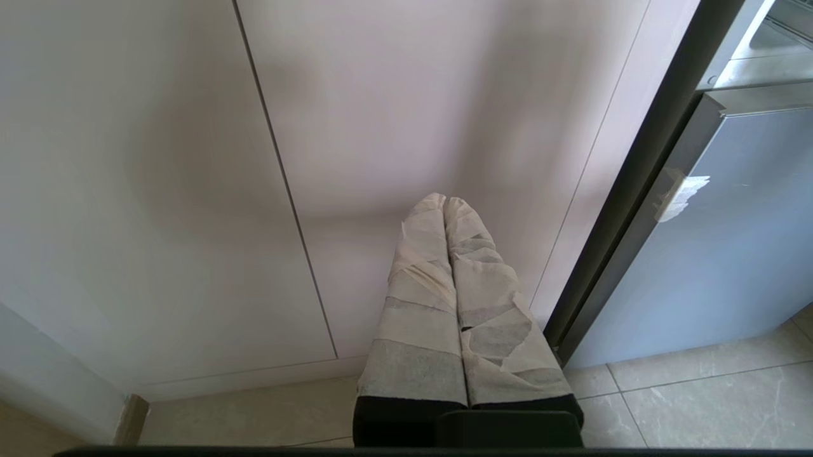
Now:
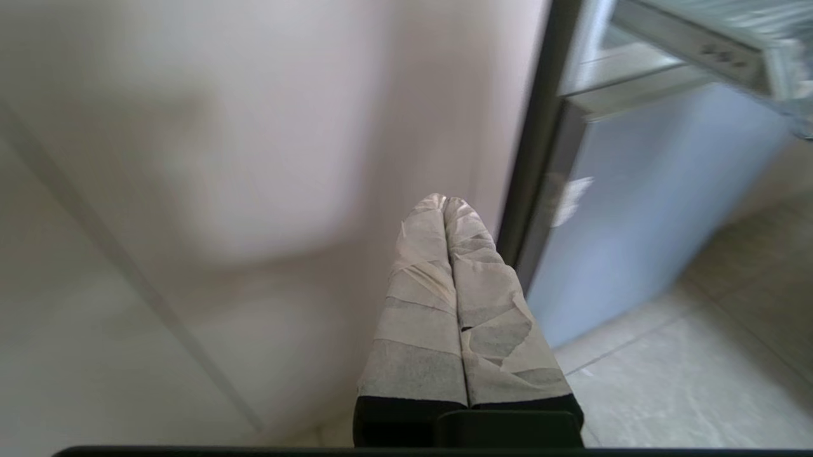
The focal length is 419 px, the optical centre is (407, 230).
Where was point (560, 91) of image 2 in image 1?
[701, 85]
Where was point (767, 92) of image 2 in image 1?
out of view
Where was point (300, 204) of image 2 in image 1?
[433, 147]
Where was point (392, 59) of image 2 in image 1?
[546, 28]
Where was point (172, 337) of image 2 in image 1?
[302, 241]
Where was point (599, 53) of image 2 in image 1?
[753, 52]
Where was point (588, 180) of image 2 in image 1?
[705, 179]
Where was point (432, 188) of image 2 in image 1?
[548, 160]
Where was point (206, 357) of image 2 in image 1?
[320, 268]
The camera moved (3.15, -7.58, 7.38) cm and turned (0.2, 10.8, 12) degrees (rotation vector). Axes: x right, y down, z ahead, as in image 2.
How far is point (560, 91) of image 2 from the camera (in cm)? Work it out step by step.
In image 1: (701, 85)
Lens distortion: small
Corrected for the turn = (701, 85) rotated by (-0.2, -10.8, -12) degrees = (565, 56)
Parallax in y = 56 - 91 = -35 px
Pixels from centre = 56 - 230 = -174 px
Depth = (focal length * move down - pixels from centre * move ahead) / parallax = (419 * (-7.58) - (-174) * 7.38) / (-35) = (-3176.02 - (-1284.12)) / (-35) = -1891.9 / (-35) = 54.1 cm
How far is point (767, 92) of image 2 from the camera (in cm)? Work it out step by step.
In image 1: out of view, so can't triangulate
Depth by eye: about 40.5 cm
